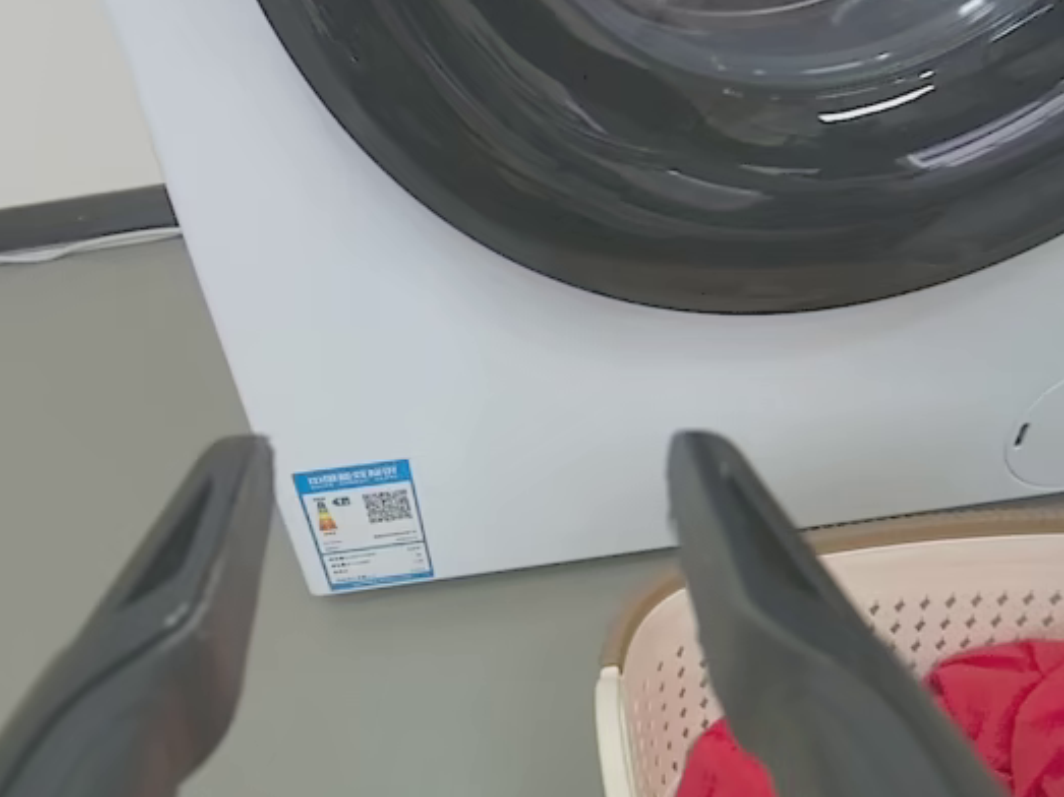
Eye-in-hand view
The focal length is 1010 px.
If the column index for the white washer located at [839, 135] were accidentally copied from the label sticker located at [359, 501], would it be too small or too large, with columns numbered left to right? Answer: too small
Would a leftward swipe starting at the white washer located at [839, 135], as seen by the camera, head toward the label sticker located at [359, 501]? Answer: yes
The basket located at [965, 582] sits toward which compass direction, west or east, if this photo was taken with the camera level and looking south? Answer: west
